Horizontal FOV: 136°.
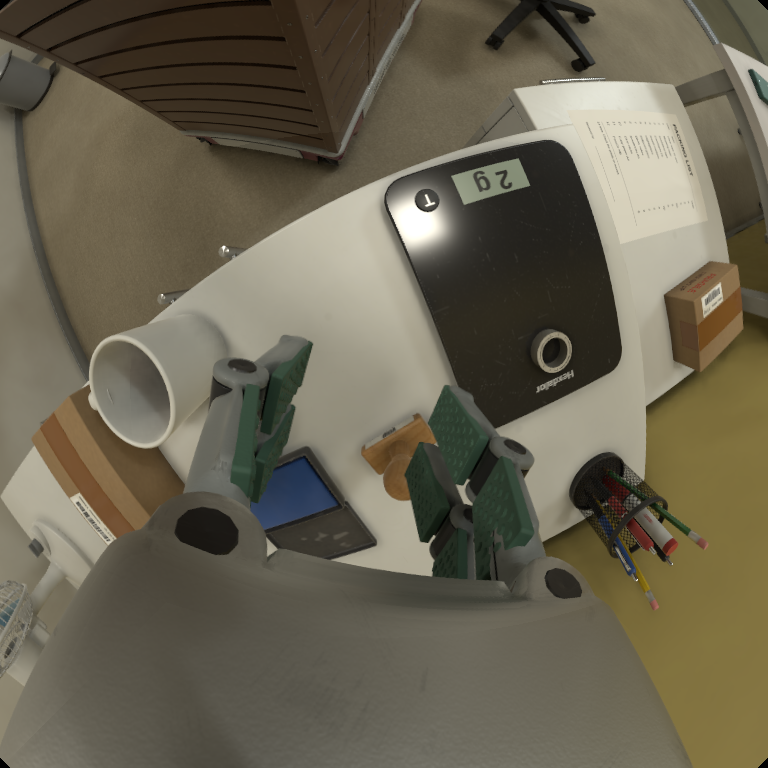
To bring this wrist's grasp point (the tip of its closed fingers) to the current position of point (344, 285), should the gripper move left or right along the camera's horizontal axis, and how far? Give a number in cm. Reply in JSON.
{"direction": "left", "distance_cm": 2.2}

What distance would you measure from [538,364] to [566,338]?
3.3 cm

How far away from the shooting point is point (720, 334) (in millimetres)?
331

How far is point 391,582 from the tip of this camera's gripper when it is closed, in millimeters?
88

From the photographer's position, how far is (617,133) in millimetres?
288

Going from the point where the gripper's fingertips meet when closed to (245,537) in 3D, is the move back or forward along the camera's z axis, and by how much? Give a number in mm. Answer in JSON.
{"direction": "back", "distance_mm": 93}

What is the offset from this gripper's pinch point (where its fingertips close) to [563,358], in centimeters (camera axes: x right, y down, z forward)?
(15.9, -4.0, 11.4)

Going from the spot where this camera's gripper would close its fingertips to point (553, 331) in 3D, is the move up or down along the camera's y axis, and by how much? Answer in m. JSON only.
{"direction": "up", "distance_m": 0.061}

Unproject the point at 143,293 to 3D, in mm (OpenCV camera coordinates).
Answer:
(-851, -320, 891)

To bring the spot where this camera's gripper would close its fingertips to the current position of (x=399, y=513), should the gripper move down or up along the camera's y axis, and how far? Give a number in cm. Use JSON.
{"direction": "down", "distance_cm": 11.7}

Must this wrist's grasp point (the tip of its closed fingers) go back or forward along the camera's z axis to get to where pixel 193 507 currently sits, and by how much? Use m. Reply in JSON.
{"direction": "back", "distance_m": 0.092}

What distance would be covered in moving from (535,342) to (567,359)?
0.110 feet

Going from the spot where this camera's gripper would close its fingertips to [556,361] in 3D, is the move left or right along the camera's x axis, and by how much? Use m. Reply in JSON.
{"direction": "right", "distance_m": 0.155}

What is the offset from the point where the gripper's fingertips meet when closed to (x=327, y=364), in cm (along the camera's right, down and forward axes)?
(-3.8, -3.5, 13.5)

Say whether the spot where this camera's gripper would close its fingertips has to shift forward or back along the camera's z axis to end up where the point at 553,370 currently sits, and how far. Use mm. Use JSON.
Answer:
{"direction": "forward", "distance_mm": 115}

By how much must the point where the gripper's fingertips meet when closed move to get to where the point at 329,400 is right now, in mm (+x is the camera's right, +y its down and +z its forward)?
(-38, -5, 146)

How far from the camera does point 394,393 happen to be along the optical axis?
0.274m

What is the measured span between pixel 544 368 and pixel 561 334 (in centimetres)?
3.1

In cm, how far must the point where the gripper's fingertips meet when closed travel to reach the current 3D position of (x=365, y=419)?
15.4

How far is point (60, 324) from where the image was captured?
83.2 cm
